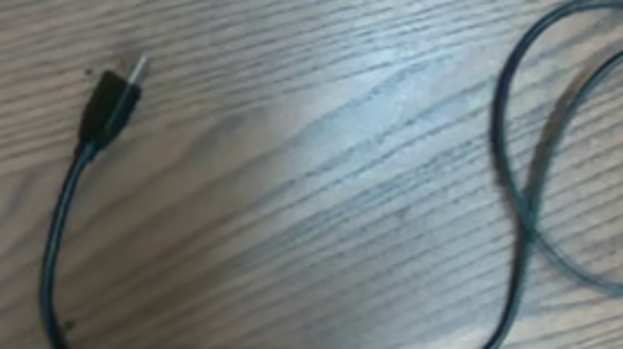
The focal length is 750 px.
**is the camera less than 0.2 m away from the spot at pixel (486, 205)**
no

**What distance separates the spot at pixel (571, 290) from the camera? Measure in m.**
0.329

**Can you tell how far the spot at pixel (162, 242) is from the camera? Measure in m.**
0.329

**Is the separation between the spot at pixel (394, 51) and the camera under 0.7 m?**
yes

